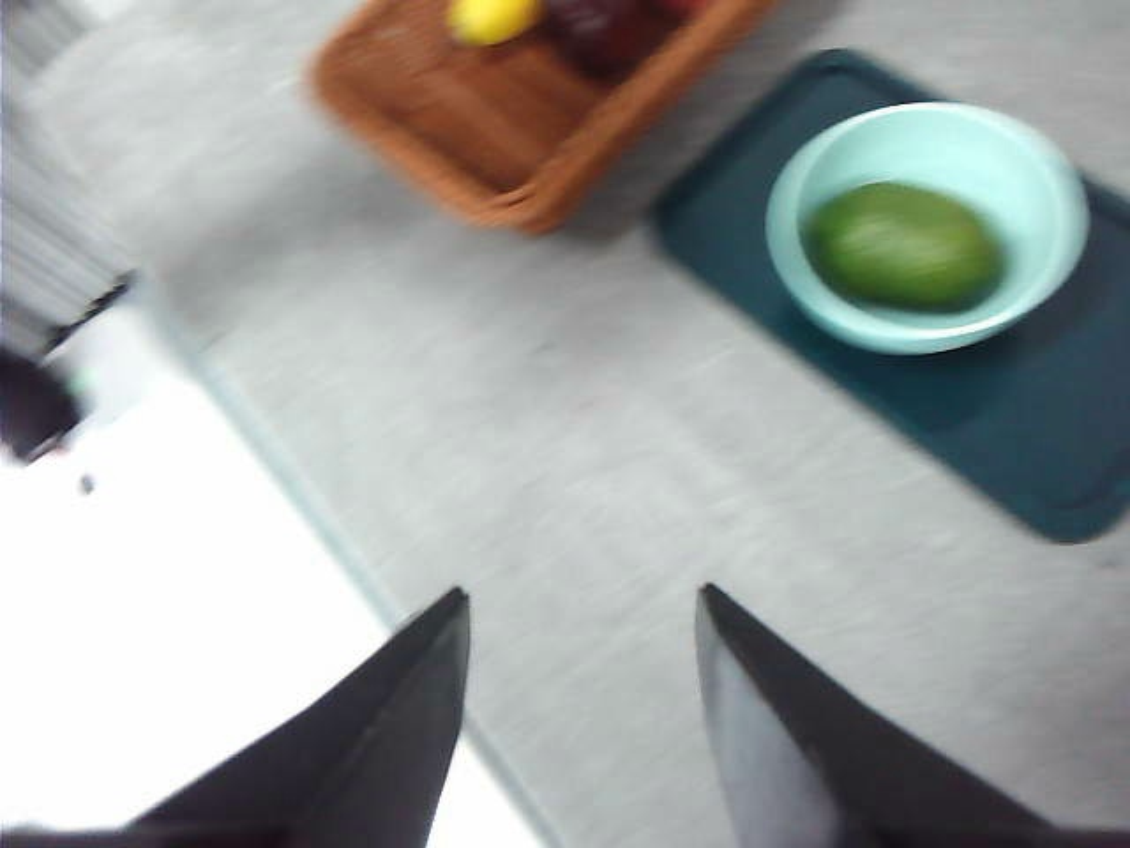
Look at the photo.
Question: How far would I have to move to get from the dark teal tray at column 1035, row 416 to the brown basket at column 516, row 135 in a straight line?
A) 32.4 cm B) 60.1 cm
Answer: A

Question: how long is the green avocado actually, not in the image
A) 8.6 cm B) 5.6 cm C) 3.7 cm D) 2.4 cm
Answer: A

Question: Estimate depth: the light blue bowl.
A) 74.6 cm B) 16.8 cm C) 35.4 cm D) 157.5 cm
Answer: C

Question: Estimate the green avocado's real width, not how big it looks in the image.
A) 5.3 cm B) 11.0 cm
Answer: A

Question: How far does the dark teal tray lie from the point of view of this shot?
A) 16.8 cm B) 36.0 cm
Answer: B

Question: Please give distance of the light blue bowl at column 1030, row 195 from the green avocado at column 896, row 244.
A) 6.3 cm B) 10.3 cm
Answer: A

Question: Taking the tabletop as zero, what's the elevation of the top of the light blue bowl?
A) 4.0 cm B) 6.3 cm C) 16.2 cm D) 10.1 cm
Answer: B

